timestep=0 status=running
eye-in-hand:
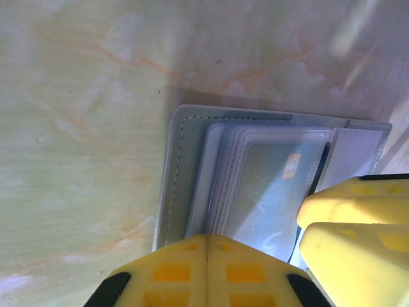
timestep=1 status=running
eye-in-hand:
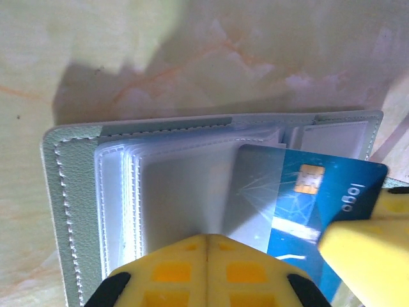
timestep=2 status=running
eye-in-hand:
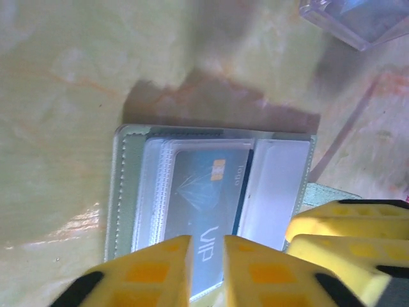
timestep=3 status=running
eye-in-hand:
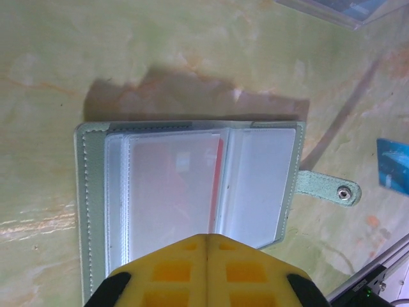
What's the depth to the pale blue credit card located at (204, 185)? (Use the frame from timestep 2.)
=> From where the picture was taken, the pale blue credit card located at (204, 185) is about 121 millimetres away.
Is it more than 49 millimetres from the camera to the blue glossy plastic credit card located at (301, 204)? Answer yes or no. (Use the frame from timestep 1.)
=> yes
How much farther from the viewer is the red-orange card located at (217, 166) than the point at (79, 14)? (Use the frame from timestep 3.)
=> The distance from the camera to the red-orange card located at (217, 166) exceeds that to the point at (79, 14) by 50 millimetres.
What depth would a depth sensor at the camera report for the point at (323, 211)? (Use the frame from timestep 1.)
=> From the lens, the point at (323, 211) is about 93 millimetres away.
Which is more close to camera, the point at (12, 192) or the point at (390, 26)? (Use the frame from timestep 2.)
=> Between the point at (12, 192) and the point at (390, 26), the one more in the foreground is the point at (12, 192).
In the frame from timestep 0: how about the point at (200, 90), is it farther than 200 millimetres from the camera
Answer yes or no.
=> no
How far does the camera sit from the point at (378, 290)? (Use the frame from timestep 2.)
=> The distance between the lens and the point at (378, 290) is 90 millimetres.
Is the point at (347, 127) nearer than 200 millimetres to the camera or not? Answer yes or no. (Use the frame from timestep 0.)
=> yes
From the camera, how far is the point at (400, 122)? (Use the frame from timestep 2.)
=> From the look of it, the point at (400, 122) is 360 millimetres from the camera.
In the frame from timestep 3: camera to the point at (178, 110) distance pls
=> From the lens, the point at (178, 110) is about 133 millimetres away.
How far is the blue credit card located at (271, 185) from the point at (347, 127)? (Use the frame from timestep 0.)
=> The distance from the blue credit card located at (271, 185) to the point at (347, 127) is 66 millimetres.
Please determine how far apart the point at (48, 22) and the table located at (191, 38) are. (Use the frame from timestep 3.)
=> The Euclidean distance from the point at (48, 22) to the table located at (191, 38) measures 62 millimetres.
